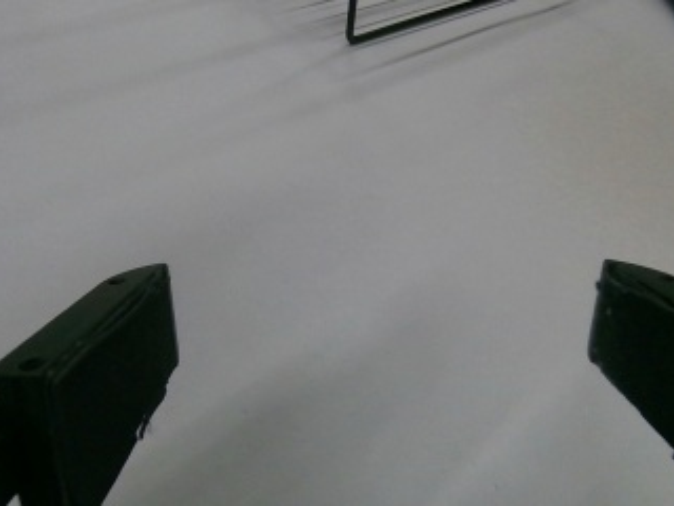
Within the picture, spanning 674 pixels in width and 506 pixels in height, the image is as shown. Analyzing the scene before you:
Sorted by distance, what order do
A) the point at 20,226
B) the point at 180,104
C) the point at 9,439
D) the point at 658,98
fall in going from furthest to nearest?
the point at 658,98
the point at 180,104
the point at 20,226
the point at 9,439

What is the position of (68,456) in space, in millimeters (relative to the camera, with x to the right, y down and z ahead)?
(-37, 28, 62)

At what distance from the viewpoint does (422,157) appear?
206 mm

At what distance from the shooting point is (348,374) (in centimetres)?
14.0

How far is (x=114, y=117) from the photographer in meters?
0.203

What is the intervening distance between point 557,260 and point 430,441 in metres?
0.090

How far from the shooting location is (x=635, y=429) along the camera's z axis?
13.8cm

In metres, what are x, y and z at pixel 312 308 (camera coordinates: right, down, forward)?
(-0.008, 0.019, 0.153)

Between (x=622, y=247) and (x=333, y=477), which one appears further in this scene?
(x=622, y=247)

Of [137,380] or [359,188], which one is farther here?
[359,188]

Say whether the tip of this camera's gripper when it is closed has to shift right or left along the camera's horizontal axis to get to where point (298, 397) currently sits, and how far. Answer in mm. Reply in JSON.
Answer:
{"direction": "left", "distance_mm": 21}

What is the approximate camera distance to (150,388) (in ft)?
0.269

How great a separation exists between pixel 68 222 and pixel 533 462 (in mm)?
173

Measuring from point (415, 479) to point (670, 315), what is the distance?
0.080 metres

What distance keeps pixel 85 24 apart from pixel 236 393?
0.228m

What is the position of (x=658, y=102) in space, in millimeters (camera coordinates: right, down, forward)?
(180, -84, 254)

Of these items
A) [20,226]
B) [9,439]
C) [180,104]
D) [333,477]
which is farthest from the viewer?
[180,104]

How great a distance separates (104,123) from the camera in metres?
0.200

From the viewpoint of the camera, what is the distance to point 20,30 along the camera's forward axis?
0.779 ft

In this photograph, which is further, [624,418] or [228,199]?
[228,199]

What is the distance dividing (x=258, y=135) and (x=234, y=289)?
81mm

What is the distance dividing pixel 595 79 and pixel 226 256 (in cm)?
23.6

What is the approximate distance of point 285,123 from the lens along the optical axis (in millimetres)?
211

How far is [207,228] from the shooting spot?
0.170 meters

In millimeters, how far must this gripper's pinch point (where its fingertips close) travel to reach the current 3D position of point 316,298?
46

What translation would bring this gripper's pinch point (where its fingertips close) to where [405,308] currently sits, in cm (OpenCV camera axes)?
(1.4, 1.2, 4.3)

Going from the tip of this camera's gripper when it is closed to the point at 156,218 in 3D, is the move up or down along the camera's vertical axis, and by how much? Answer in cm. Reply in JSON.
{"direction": "up", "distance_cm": 2.1}
